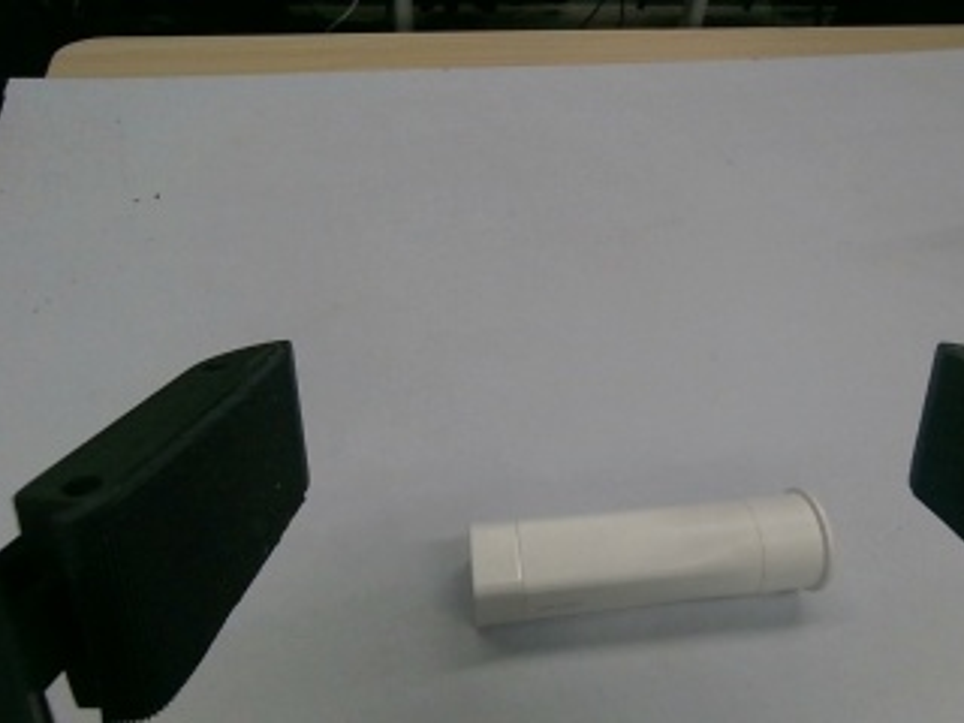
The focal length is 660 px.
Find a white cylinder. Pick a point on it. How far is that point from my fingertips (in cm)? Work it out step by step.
Where the fingertips would meet: at (625, 373), depth ≈ 11.2 cm
White cylinder: at (652, 555), depth ≈ 15.8 cm
Ahead = object depth - fingertip depth = 15.8 - 11.2 = 4.6 cm
Right of the fingertips ≈ 1.1 cm
Down from the fingertips ≈ 4.5 cm
Total distance = √(ahead² + right² + down²) = √(4.6² + 1.1² + 4.5²) = 6.5 cm
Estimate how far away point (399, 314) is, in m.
0.231
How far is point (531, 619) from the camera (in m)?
0.165
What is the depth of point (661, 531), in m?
0.162
